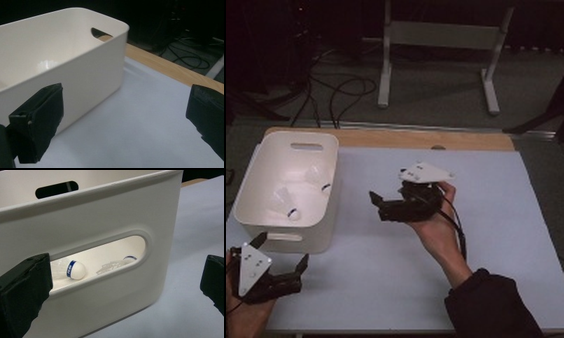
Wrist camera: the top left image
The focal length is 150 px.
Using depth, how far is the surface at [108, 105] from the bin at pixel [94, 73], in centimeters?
approximately 10.1 cm
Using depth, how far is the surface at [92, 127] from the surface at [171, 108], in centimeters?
approximately 17.1 cm
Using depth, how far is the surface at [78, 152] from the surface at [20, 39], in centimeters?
approximately 25.0 cm
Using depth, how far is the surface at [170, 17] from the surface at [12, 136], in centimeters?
approximately 179.8 cm
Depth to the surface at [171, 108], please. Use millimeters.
approximately 324 mm
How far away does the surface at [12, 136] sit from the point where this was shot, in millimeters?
approximately 62 mm
